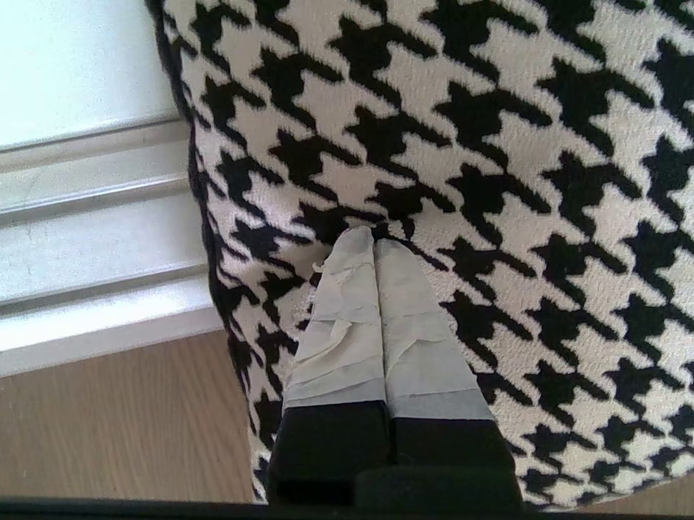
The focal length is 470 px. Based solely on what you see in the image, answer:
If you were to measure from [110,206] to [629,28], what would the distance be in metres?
0.201

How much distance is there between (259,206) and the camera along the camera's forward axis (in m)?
0.134

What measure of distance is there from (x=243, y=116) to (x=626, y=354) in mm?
131

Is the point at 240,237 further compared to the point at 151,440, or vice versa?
the point at 151,440

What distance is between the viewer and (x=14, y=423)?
269 mm

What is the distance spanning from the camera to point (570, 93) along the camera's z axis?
118mm

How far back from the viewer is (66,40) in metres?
0.191

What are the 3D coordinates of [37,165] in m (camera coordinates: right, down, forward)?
(-0.136, -0.042, 0.200)

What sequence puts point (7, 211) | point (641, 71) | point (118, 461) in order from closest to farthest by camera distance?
point (641, 71), point (7, 211), point (118, 461)

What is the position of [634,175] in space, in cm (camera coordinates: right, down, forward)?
(7.5, -2.2, 12.5)

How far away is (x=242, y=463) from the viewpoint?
0.302 metres

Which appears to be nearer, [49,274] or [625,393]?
[625,393]

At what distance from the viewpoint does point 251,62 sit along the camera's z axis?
0.395 feet

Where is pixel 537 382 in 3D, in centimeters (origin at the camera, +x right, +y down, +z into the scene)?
(5.8, 3.7, 14.4)

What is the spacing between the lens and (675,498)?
376mm

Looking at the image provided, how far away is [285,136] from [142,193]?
11.6cm

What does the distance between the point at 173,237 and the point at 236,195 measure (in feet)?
0.325

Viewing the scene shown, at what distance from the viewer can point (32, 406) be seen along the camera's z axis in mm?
269

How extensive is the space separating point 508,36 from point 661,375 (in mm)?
112

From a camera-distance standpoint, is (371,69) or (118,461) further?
(118,461)

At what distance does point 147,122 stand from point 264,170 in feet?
0.351

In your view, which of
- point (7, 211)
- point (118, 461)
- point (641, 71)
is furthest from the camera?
point (118, 461)

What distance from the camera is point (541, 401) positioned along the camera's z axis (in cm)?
14.7
